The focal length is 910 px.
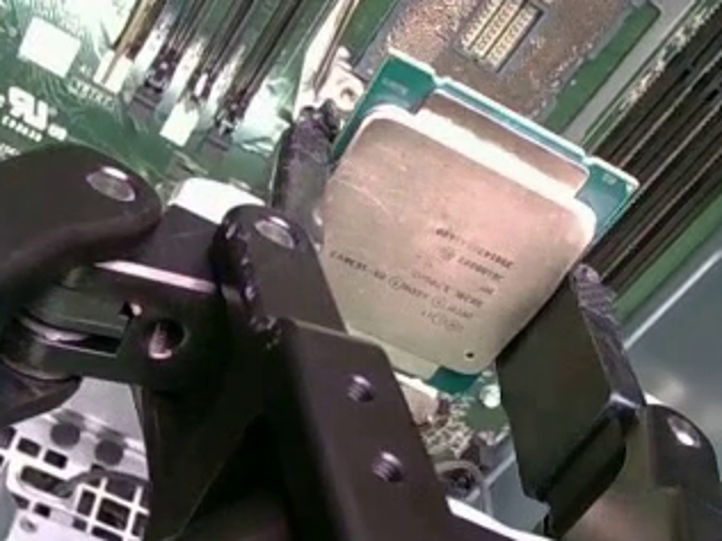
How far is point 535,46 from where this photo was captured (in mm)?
235

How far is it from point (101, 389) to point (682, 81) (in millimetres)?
215

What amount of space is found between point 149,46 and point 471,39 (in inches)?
3.27

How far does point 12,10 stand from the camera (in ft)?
0.762

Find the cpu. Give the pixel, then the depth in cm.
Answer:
(458, 236), 14.5 cm

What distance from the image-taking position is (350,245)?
0.475 feet

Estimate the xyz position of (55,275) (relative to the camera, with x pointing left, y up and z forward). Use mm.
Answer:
(32, 0, 95)

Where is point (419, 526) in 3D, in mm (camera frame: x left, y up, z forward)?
(-5, -21, 74)

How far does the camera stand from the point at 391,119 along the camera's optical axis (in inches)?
5.33

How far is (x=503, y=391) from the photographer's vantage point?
15.3cm

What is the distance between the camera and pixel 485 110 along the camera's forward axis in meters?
0.142

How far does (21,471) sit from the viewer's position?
0.309 metres

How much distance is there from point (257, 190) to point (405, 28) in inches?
2.51

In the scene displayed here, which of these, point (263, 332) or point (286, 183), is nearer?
point (263, 332)

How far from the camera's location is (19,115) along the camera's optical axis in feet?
0.812

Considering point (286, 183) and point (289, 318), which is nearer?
point (289, 318)

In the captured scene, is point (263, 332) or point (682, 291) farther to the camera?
point (682, 291)

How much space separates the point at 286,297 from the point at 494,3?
5.96 inches
